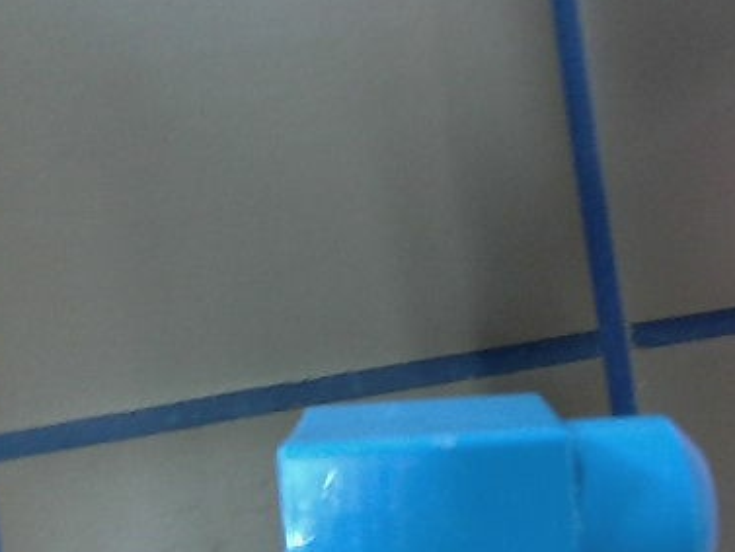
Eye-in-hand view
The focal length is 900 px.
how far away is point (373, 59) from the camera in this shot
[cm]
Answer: 35.1 cm.
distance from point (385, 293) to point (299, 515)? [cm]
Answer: 22.1 cm.
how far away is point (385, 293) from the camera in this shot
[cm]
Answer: 34.2 cm.
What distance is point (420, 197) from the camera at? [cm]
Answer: 34.5 cm.
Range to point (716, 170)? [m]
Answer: 0.339 m.
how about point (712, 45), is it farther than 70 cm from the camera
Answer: No.
